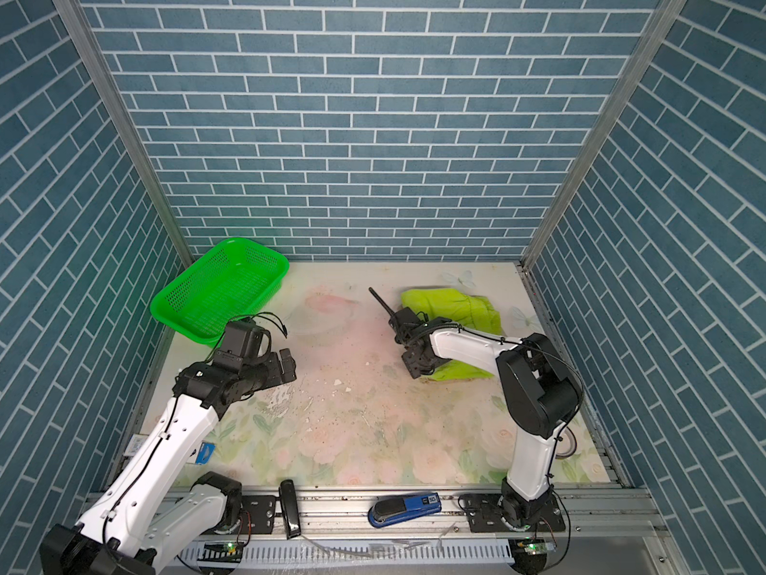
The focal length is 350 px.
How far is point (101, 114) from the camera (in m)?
0.842
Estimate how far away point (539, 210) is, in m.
1.123
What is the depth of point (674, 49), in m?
0.733
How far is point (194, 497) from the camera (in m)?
0.598
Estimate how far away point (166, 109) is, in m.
0.894
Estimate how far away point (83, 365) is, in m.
0.763
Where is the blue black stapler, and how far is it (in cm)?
(389, 509), 71.2 cm
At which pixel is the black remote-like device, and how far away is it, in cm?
(288, 498), 75.0 cm
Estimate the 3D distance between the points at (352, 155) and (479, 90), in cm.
34.6
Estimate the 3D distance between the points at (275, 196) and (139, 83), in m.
0.419
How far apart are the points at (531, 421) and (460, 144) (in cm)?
73.7
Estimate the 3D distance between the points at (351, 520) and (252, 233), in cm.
88.3
